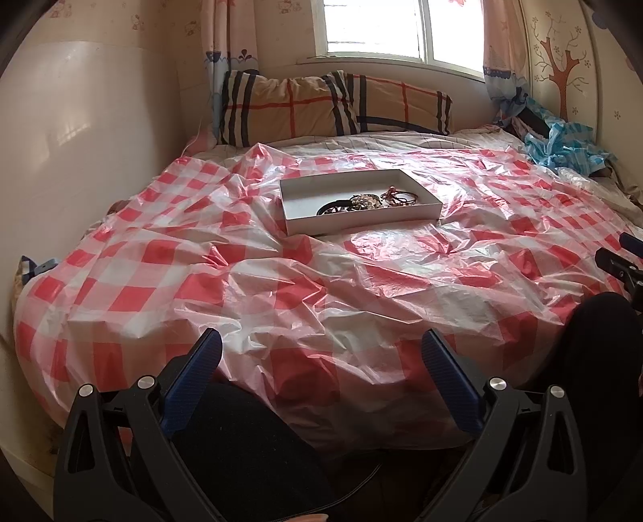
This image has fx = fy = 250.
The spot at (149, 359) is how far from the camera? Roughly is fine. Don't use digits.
eighteen centimetres
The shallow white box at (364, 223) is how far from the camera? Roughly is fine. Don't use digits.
forty centimetres
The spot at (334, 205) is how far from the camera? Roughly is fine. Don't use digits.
forty-five centimetres
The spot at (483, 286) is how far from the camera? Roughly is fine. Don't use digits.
twenty-four centimetres
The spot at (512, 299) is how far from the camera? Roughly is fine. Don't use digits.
twenty centimetres
